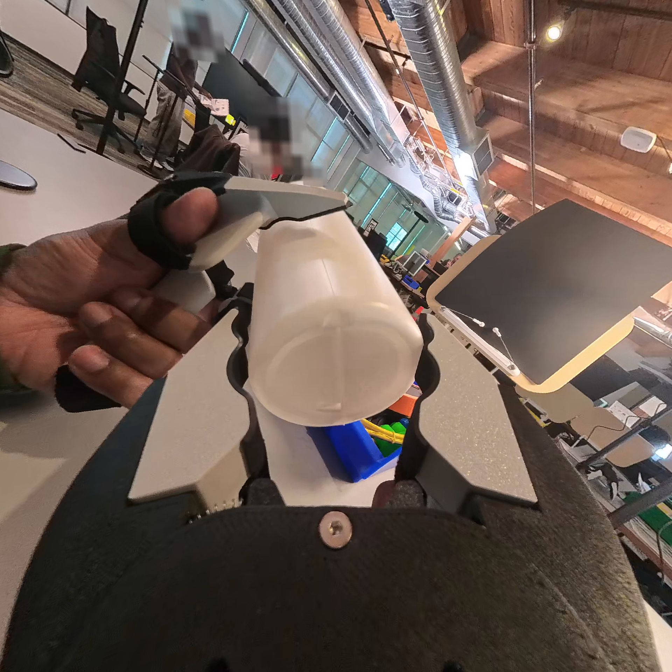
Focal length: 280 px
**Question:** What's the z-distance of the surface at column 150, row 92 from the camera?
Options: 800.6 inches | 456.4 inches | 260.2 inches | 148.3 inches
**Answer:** 148.3 inches

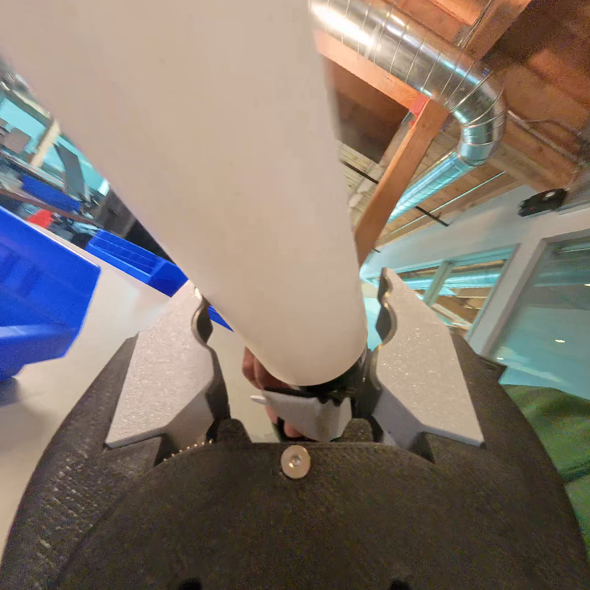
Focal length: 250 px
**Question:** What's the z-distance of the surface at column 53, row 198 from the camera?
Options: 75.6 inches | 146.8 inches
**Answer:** 75.6 inches

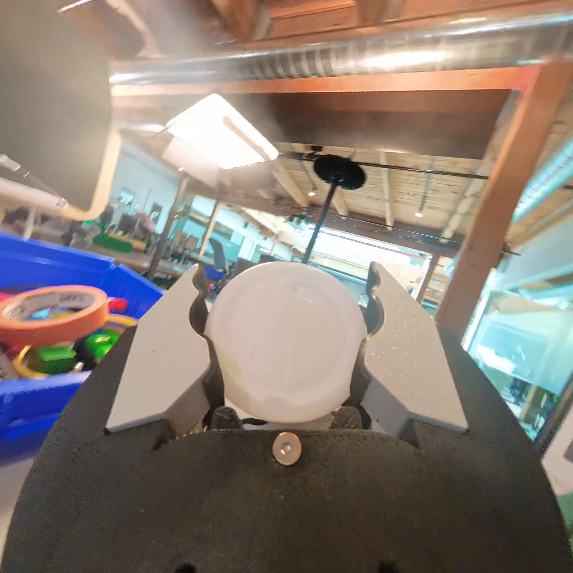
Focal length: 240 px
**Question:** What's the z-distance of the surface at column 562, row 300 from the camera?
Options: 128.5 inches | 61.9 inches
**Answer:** 128.5 inches

